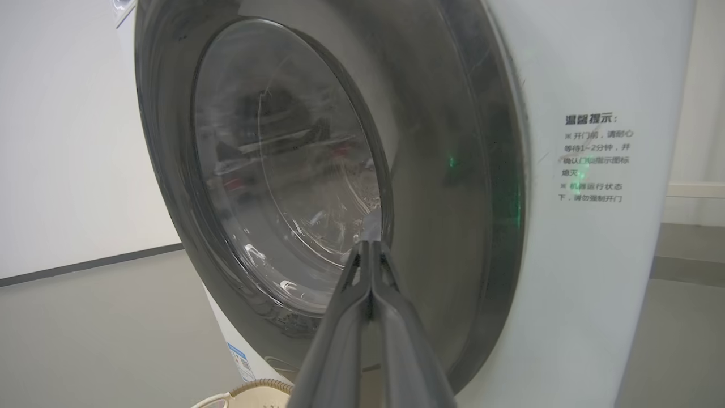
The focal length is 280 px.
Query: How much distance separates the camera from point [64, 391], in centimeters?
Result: 59.8 cm
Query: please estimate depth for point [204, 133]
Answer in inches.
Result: 12.9 in
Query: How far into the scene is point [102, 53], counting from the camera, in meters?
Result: 1.156 m
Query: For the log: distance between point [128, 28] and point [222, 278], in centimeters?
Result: 37.9 cm
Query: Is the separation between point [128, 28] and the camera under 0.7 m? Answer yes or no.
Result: yes
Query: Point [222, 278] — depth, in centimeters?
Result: 37.7 cm
